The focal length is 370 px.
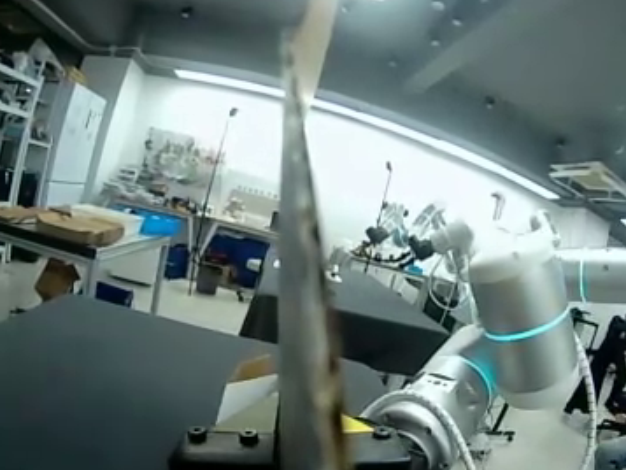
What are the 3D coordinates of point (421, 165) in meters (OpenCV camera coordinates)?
(1.562, -1.008, 5.083)

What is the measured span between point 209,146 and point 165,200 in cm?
94.0

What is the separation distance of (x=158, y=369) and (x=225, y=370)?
0.372 ft

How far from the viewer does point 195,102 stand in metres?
4.620

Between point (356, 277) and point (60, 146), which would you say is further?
point (60, 146)

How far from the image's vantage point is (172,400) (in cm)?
42.7

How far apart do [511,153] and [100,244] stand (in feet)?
17.050

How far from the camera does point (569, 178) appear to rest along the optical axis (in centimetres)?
382.7

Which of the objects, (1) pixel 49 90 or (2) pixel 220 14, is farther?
(2) pixel 220 14

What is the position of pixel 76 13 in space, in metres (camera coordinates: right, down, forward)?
(-2.574, -2.602, 2.958)

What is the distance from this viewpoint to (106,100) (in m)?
3.798

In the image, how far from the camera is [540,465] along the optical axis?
63.54 inches

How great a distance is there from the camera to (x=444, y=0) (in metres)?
2.670

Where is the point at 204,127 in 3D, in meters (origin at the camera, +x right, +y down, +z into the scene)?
(-1.427, -1.467, 4.643)

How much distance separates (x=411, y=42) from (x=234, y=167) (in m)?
2.704

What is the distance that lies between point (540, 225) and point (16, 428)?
5.388 ft

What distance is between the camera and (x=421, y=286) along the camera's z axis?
404.8 centimetres

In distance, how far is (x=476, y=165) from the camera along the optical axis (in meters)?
5.218

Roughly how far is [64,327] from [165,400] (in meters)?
0.261

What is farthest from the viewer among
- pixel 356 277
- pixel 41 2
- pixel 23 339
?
pixel 41 2

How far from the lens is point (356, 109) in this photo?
15.176 ft

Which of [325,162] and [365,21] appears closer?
[365,21]

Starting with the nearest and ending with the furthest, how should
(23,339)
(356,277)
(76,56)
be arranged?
(23,339)
(356,277)
(76,56)
